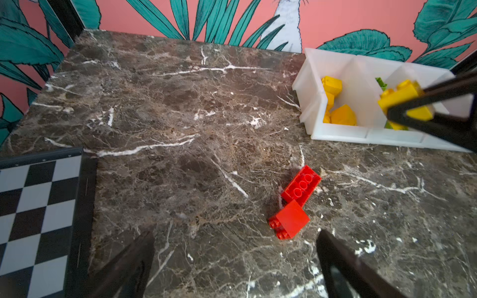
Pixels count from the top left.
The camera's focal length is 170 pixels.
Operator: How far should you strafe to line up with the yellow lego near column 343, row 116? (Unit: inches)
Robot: Right: 8.5 in.
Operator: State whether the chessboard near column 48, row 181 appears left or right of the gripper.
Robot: Left.
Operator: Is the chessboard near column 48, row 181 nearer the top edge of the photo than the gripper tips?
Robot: Yes.
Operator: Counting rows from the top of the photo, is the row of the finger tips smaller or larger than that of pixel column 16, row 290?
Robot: Smaller.
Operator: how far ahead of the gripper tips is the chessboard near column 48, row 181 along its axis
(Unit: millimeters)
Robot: 97 mm.
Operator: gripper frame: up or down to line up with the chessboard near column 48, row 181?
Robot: Down.
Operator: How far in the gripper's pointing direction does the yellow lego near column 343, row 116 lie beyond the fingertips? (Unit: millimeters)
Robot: 253 mm.
